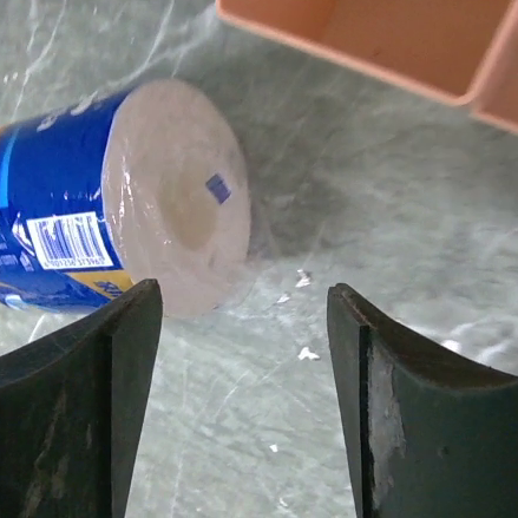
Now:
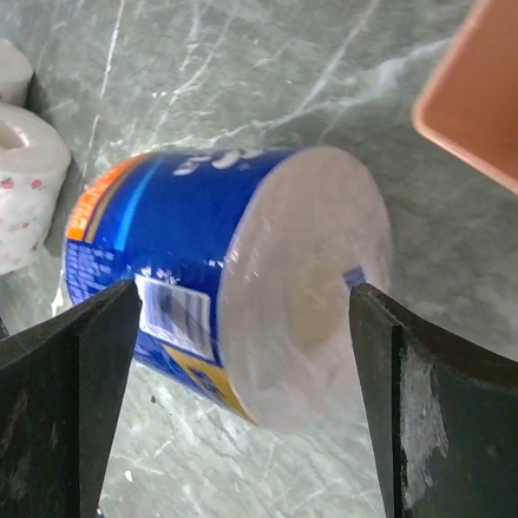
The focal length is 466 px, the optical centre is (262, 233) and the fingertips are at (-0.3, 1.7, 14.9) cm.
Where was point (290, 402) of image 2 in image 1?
[184, 281]
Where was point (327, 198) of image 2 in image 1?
[174, 119]
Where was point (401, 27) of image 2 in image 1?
out of view
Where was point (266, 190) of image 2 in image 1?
[120, 118]
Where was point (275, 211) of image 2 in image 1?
[133, 134]
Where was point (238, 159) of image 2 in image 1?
[92, 103]
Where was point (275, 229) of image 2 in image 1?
[137, 148]
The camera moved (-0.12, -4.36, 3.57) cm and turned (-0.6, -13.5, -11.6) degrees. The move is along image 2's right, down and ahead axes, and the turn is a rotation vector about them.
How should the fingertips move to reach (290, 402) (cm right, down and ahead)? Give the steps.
Match in image 1: (184, 281)
Lens distortion: small
With the camera's turn undone = (184, 281) rotated by (0.6, 13.5, 11.6) degrees = (286, 270)
Shift in y = 270 - 402 = -132 px
Pixels from centre = 270 - 233 = 37 px
Depth = (focal length * move down - pixels from centre * move ahead) / shift = (466 * (-4.36) - 37 * 3.57) / (-132) = (-2031.76 - 132.09) / (-132) = -2163.85 / (-132) = 16.4 cm
Right of the camera = (x - centre x) * depth / focal length = (290 - 262) * 16.4 / 466 = 1.0 cm
Down from the camera = (y - centre y) * depth / focal length = (402 - 233) * 16.4 / 466 = 5.9 cm
Offset = (right, down, depth) - fingertips = (1.0, 5.9, 16.4) - (-0.3, 1.7, 14.9) = (1.3, 4.2, 1.5) cm
If I closed now, would that point be between the fingertips? no
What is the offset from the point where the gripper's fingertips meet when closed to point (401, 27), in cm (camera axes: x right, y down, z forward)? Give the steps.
Match in image 1: out of view, so can't triangulate
Depth ≈ 19.8 cm
Right of the camera ≈ 6.0 cm
Down from the camera ≈ -8.9 cm
Offset = (right, down, depth) - fingertips = (6.0, -8.9, 19.8) - (-0.3, 1.7, 14.9) = (6.3, -10.6, 4.9) cm
If I closed now, would that point be between the fingertips? no
